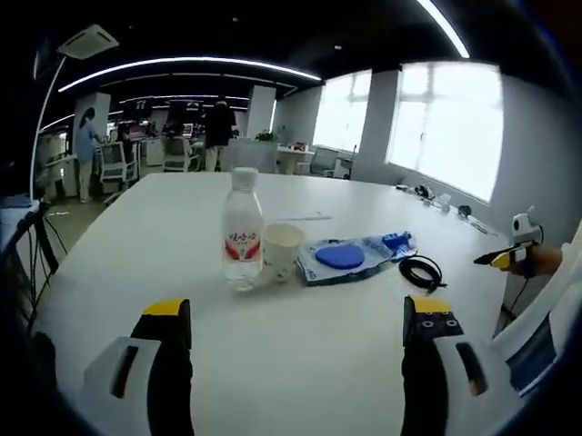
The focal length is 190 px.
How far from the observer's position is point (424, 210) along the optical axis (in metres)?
0.940

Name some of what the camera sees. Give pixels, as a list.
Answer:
- water bottle (242, 232)

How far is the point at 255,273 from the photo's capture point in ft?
0.866

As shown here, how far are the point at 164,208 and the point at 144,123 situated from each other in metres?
3.974

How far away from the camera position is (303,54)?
2961mm

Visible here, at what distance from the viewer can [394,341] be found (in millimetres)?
201

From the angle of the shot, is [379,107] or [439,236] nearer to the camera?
[439,236]

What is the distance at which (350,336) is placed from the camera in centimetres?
21.2

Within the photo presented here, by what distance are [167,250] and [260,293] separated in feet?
0.677

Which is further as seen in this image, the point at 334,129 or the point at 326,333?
the point at 334,129

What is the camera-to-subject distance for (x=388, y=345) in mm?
195

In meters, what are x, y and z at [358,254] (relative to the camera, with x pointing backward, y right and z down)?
(-0.381, 0.128, 0.082)

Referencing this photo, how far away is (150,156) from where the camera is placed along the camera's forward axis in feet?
12.587

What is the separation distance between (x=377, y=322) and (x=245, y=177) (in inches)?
10.77

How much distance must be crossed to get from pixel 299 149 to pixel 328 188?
3.029 metres

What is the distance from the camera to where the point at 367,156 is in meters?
2.976

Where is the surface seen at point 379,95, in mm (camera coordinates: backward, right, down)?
(-2526, 1373, -1999)

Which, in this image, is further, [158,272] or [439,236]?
[439,236]
